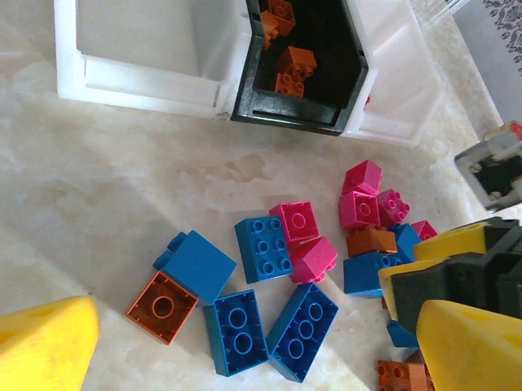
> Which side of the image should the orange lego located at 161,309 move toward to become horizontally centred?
right
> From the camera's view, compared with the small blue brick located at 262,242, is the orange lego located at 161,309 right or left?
left
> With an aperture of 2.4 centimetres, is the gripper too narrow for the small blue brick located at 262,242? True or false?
true
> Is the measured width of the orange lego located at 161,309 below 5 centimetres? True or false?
true
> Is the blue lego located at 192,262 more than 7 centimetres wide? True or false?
false
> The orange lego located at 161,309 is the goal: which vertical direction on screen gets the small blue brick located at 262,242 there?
down
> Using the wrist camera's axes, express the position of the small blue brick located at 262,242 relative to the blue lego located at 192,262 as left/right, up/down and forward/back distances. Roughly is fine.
4 centimetres to the right, 1 centimetre up, 4 centimetres forward
